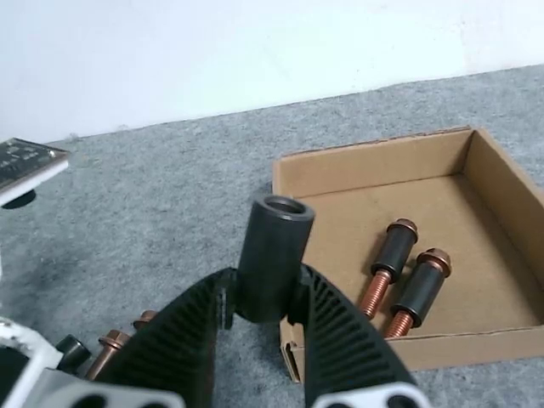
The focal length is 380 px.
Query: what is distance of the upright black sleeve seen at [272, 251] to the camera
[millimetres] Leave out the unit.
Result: 113
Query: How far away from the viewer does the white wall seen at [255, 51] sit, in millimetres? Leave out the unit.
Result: 420
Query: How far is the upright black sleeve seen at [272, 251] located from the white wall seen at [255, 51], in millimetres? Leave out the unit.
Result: 357
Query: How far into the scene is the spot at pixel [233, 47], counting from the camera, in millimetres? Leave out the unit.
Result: 416
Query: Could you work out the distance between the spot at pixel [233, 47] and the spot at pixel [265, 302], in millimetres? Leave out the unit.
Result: 362
